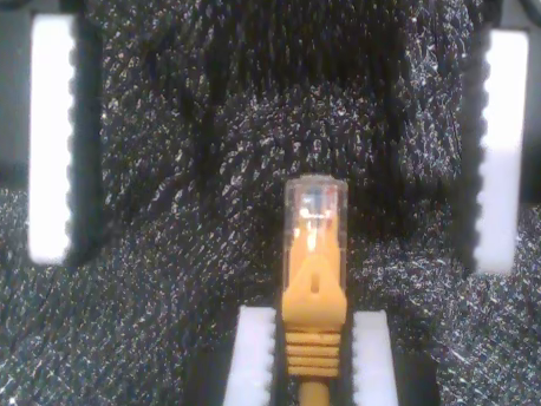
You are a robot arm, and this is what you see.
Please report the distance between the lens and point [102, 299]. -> 42.8 centimeters
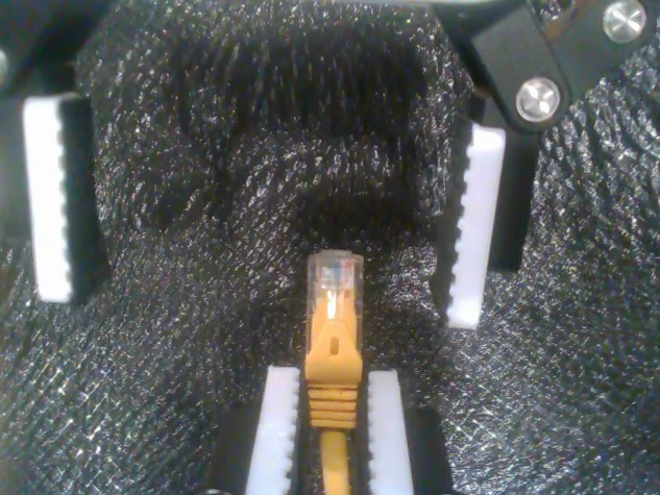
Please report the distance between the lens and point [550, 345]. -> 37.6 centimeters
